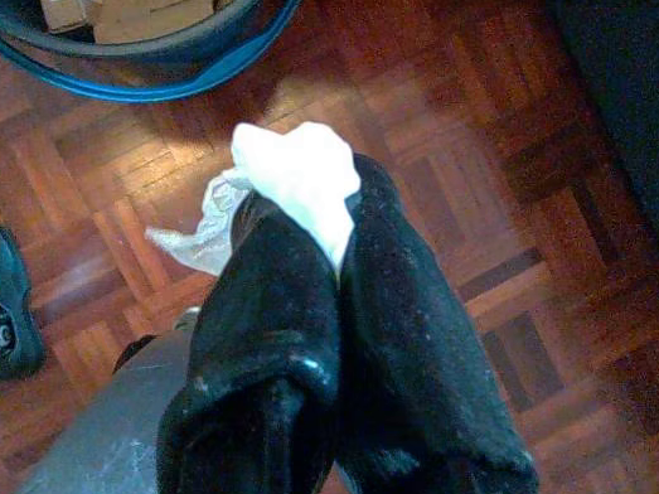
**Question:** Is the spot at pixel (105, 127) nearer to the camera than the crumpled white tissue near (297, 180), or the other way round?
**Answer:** crumpled white tissue near (297, 180)

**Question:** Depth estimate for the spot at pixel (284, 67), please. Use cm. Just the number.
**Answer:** 61.6

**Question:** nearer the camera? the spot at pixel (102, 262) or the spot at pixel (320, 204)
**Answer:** spot at pixel (320, 204)

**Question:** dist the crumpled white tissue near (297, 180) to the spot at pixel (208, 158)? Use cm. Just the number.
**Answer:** 58.1

